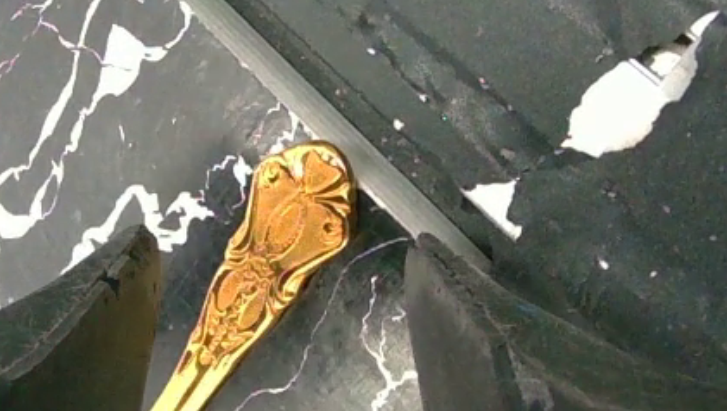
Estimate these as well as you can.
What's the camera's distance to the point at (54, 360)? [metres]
Looks like 0.083 metres.

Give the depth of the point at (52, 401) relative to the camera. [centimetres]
Maybe 8.2 centimetres.

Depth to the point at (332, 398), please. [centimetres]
It's roughly 17.4 centimetres from the lens.

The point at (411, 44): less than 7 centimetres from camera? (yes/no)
no

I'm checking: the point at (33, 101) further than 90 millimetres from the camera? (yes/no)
yes

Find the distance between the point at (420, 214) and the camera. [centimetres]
It's about 15.6 centimetres away.

